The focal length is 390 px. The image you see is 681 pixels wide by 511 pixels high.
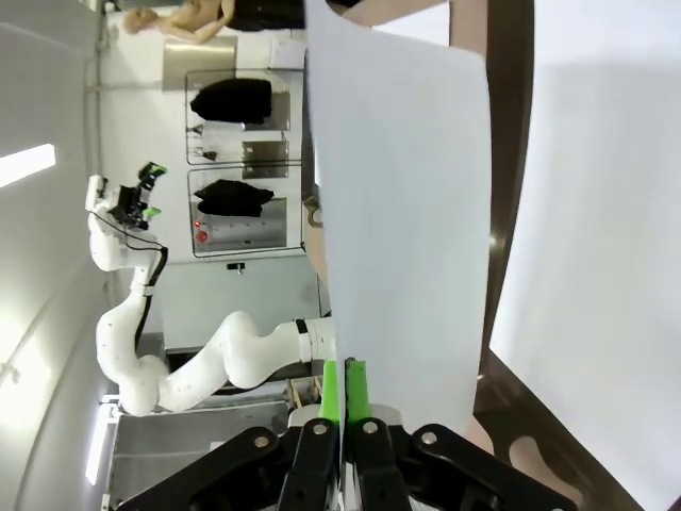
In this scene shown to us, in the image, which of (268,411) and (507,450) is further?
(268,411)

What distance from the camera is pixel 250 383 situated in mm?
901

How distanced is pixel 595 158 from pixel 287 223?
4765mm

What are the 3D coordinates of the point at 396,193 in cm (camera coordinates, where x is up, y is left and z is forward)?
(2.9, -2.0, 14.5)

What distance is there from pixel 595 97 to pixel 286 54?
435.3cm

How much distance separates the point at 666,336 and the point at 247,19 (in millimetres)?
2309

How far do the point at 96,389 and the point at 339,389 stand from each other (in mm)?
4103

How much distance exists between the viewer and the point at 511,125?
0.26 metres

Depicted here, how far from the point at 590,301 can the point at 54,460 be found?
3266 millimetres

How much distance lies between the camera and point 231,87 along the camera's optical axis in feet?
12.24

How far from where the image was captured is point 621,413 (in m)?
0.18

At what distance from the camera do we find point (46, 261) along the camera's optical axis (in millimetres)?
2550

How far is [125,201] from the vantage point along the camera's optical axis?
0.74 metres

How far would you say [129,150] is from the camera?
12.733 feet

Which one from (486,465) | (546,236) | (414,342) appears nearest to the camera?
(486,465)

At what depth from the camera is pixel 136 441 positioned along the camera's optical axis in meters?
3.22

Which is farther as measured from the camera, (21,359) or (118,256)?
(21,359)

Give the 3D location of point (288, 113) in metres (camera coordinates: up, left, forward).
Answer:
(1.817, 0.638, 4.245)

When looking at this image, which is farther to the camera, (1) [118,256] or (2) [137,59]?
(2) [137,59]

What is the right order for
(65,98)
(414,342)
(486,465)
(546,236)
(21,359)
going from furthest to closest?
1. (65,98)
2. (21,359)
3. (546,236)
4. (414,342)
5. (486,465)

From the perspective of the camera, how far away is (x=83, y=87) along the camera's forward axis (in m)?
3.24

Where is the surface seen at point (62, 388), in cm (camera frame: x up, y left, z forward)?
(-100.7, 235.4, 249.1)

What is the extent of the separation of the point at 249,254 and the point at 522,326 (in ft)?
15.54
